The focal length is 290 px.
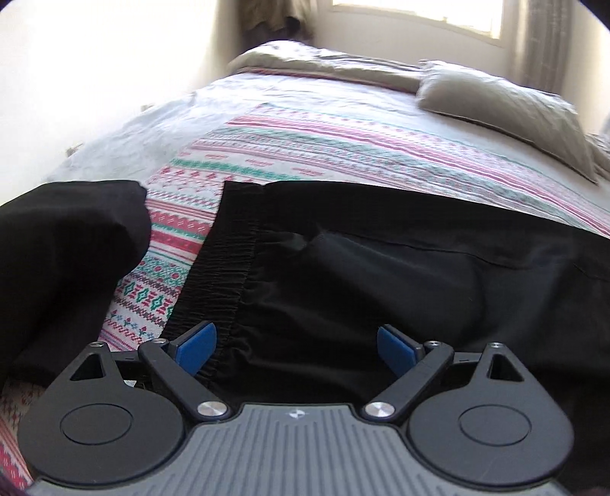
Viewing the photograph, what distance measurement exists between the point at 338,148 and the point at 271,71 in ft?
2.471

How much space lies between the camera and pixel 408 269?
209mm

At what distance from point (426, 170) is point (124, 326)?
41.7 cm

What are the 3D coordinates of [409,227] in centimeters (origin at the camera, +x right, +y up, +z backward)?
(10.7, 3.2, -25.3)

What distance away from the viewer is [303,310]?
0.600 feet

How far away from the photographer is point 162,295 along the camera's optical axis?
21.6 cm

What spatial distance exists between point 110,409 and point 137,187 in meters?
0.265

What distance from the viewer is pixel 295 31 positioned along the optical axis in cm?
164.5

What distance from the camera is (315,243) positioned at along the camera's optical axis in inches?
8.42

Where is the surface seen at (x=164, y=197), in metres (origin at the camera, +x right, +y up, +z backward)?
(-0.162, 0.078, -0.320)

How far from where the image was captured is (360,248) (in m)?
0.213

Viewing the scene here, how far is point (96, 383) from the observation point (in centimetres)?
6.0

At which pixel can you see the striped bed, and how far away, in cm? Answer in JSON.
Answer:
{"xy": [305, 153], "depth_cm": 39.3}

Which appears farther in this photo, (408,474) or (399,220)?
(399,220)

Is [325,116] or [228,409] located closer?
[228,409]

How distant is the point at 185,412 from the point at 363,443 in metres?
0.043

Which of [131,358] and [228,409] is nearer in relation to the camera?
[228,409]

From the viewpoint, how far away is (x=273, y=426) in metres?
0.055

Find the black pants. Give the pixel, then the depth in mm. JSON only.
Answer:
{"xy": [400, 275], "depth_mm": 202}
